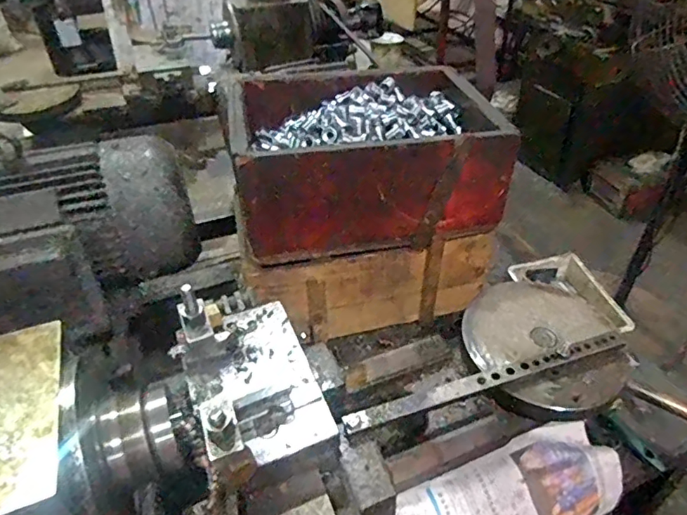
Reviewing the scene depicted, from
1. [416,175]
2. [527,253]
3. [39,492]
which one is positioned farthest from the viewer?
[527,253]

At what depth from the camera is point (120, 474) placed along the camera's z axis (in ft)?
1.303

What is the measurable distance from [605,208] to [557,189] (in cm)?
24.6

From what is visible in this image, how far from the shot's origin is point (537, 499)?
565mm

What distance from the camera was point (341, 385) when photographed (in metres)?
0.557

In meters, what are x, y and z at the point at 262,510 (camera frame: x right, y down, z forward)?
(-0.067, 0.212, 0.440)

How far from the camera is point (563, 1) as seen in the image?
210.6 centimetres

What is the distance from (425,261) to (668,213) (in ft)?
6.916

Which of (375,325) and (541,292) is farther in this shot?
(375,325)

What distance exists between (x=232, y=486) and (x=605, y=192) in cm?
243.2

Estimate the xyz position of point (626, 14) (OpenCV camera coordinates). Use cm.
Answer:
(115.4, -98.9, 200.4)

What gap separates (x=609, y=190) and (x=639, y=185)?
5.11 inches

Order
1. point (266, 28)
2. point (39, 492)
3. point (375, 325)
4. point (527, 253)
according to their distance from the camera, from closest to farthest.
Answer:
point (39, 492) → point (375, 325) → point (527, 253) → point (266, 28)

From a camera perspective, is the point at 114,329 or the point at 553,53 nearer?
the point at 114,329

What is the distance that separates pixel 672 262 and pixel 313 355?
6.023 ft

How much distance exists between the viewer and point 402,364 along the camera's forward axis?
0.604 metres

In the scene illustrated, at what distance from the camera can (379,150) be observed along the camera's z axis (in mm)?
595

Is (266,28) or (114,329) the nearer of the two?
(114,329)

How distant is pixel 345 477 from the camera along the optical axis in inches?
18.84

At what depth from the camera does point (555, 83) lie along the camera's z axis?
7.669ft

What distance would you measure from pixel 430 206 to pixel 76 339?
0.469 metres

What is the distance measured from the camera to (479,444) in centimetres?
52.1

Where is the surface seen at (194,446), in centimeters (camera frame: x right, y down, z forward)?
(-11.9, 15.1, 42.3)
